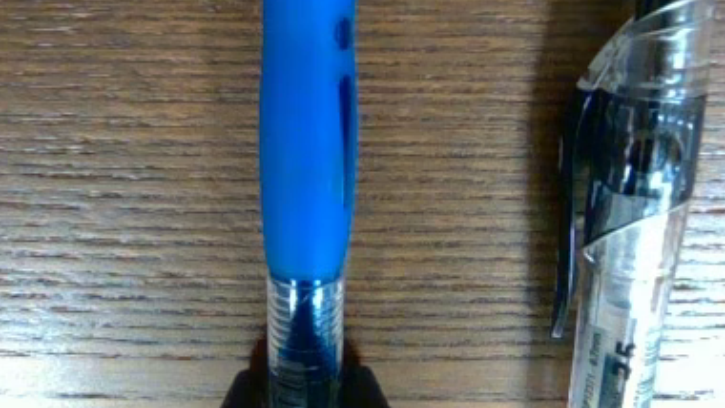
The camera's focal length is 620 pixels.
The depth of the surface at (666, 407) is 10.1 centimetres.
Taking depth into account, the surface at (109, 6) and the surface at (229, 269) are 4.0 centimetres apart.
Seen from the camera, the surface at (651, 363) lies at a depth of 8.6 centimetres.
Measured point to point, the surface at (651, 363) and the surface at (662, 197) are 2.5 centimetres apart.
